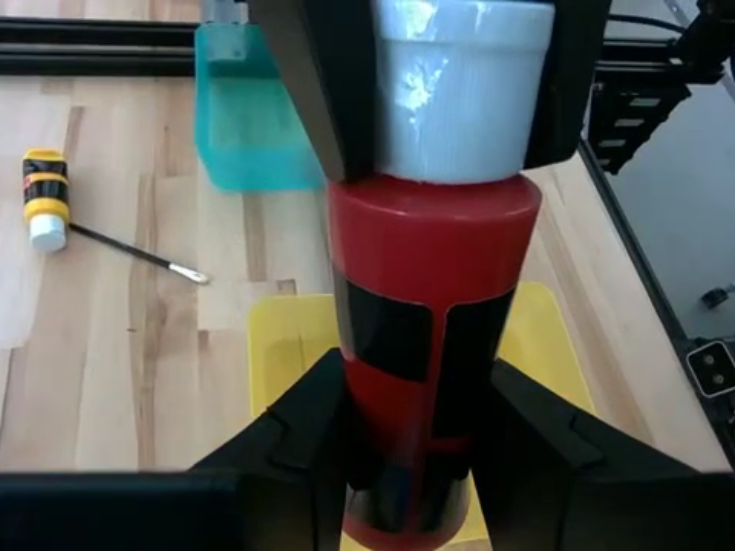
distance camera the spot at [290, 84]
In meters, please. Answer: ~0.065 m
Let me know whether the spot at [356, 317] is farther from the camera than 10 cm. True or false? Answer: false
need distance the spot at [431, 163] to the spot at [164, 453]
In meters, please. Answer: ~0.379 m
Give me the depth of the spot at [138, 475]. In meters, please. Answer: ~0.035 m
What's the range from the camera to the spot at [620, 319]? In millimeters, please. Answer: ~499 mm
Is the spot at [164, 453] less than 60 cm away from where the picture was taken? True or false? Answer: true
